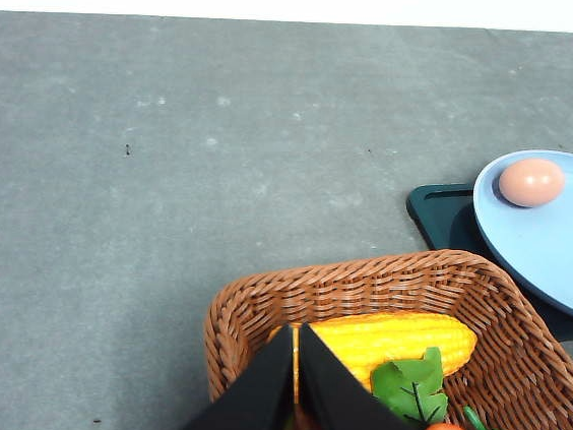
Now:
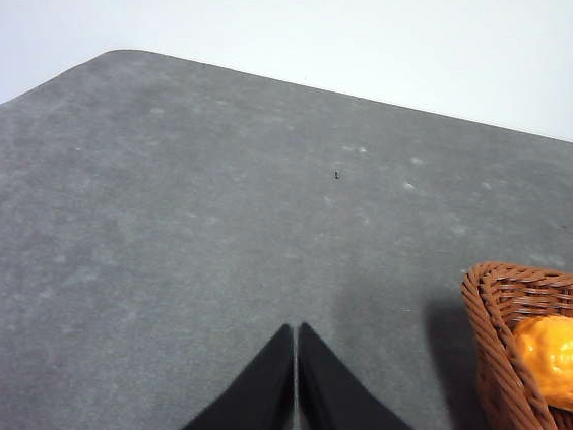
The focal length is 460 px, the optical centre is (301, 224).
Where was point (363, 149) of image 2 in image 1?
[161, 100]
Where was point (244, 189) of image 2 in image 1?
[10, 206]
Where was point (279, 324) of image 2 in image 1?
[51, 383]
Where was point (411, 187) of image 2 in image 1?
[215, 143]
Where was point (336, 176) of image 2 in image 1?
[127, 151]
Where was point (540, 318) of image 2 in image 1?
hidden
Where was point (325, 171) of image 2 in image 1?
[114, 147]
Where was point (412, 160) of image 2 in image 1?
[219, 101]
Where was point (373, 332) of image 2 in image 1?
[155, 357]
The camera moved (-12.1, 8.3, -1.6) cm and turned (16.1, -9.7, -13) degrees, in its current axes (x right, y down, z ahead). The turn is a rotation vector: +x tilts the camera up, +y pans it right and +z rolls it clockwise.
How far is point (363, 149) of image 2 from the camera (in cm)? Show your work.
Same point in image 1: (161, 100)
Lens distortion: small
Without the rotation = (161, 100) rotated by (-16.1, 9.7, 13) degrees = (261, 216)
Disparity in x = 261 - 363 = -102 px
Pixels from centre = 261 - 301 = -40 px
Depth = (focal length × move right - pixels from centre × move ahead) / disparity = (460 × (-12.1) - (-40) × (-1.6)) / (-102) = (-5566 - 64) / (-102) = -5630 / (-102) = 55.2 cm
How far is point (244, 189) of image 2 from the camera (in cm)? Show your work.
Same point in image 1: (10, 206)
Lens distortion: small
Without the rotation = (10, 206) rotated by (-16.1, 9.7, 13) degrees = (103, 280)
Disparity in x = 103 - 244 = -141 px
Pixels from centre = 103 - 301 = -198 px
Depth = (focal length × move right - pixels from centre × move ahead) / disparity = (460 × (-12.1) - (-198) × (-1.6)) / (-141) = (-5566 - 316.8) / (-141) = -5882.8 / (-141) = 41.7 cm
